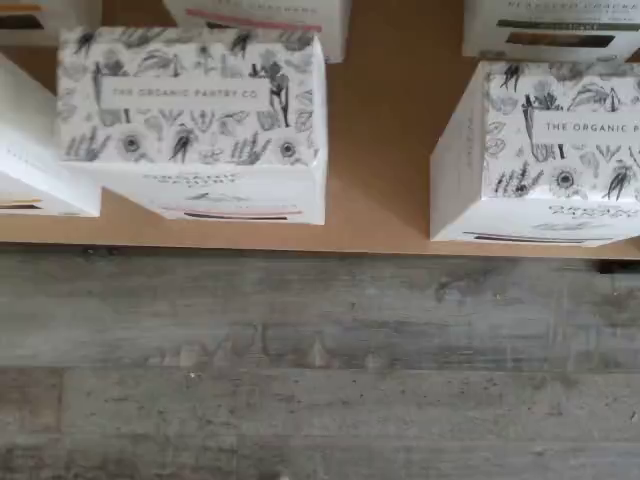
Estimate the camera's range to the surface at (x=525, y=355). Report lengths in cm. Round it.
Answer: 51 cm
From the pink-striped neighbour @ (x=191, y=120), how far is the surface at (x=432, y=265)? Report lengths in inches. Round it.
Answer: 12 in
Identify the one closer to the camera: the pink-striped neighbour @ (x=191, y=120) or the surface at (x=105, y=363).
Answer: The pink-striped neighbour @ (x=191, y=120)
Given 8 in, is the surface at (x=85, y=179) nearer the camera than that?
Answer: No
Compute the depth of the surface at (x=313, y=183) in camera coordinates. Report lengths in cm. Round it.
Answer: 31 cm
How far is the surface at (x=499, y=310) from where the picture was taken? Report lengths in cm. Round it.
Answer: 52 cm
